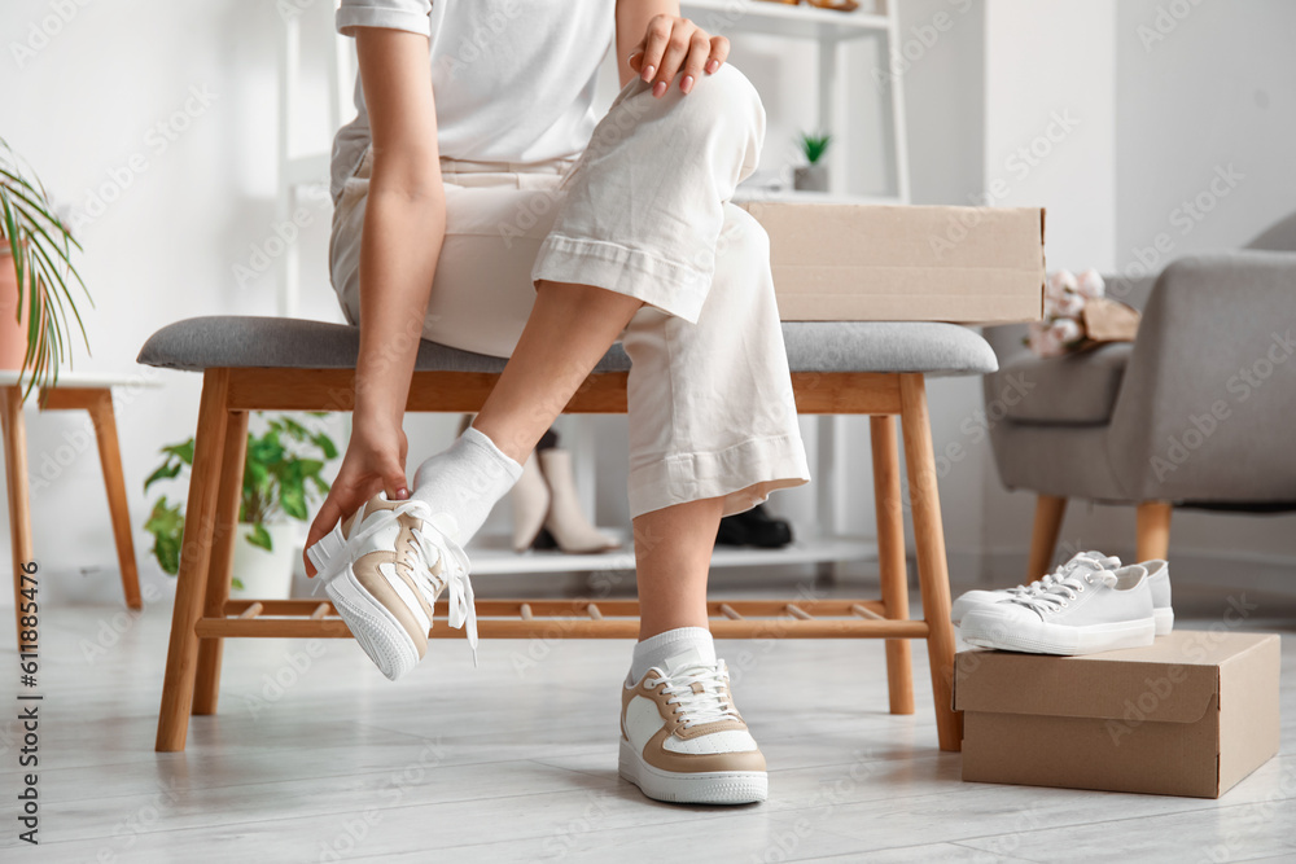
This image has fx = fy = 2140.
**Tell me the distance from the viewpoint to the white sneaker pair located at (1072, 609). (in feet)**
From where the picture was taken, the white sneaker pair located at (1072, 609) is about 8.0 feet away.

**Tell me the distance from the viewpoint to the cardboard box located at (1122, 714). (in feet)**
From where the picture was taken, the cardboard box located at (1122, 714) is about 7.8 feet away.

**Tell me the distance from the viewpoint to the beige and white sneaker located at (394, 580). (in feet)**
From where the picture was taken, the beige and white sneaker located at (394, 580) is about 7.1 feet away.

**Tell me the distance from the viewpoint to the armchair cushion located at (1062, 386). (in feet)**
From where the picture was taken, the armchair cushion located at (1062, 386) is about 14.3 feet away.

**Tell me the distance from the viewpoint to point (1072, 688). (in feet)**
From where the picture was taken, point (1072, 688) is about 7.8 feet away.

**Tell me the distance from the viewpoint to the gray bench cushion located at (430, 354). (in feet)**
From where the picture was taken, the gray bench cushion located at (430, 354) is about 8.5 feet away.

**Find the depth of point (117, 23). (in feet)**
The camera depth at point (117, 23) is 15.1 feet.

